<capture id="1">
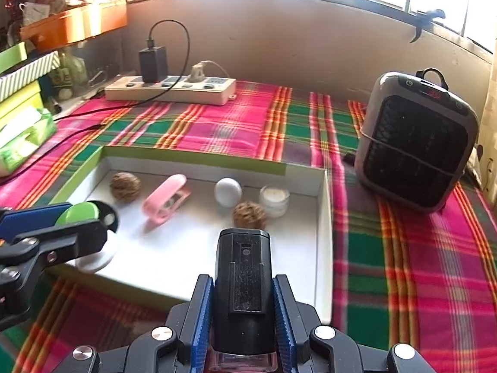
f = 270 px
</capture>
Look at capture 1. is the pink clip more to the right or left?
left

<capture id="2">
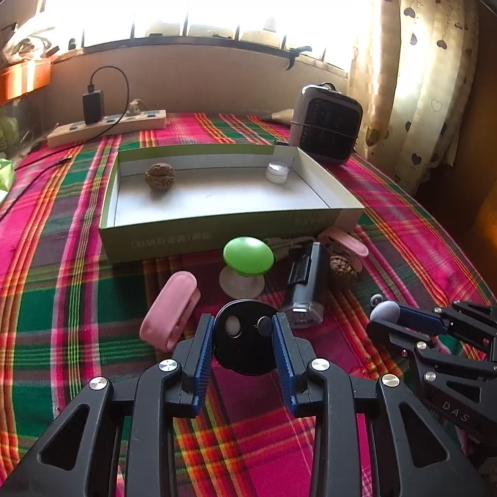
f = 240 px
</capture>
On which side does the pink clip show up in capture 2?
left

